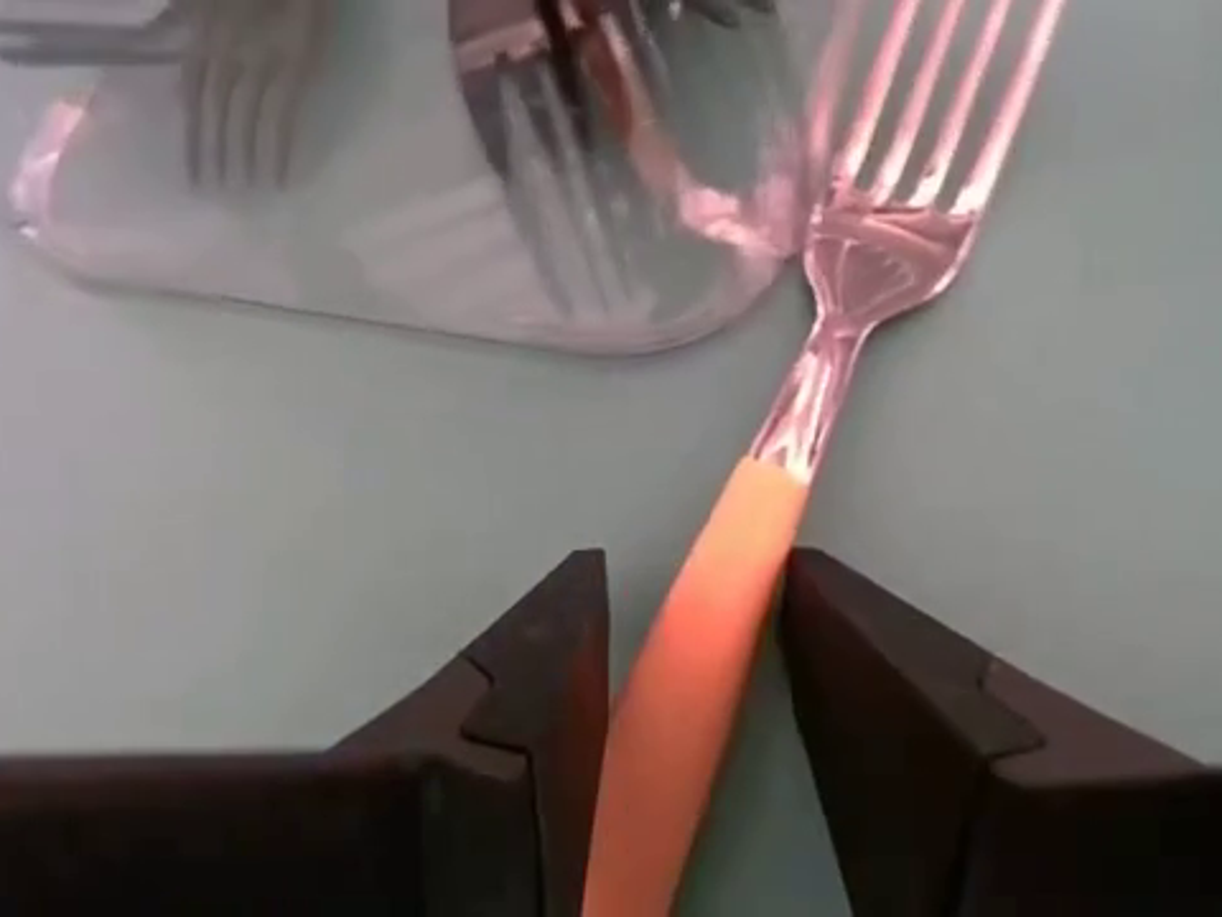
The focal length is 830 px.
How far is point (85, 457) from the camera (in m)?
0.138
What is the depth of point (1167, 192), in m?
0.123
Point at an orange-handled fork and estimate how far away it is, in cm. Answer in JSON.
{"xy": [892, 233], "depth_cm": 12.6}
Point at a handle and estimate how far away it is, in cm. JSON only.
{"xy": [688, 678], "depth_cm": 9.8}
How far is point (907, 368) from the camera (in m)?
0.120
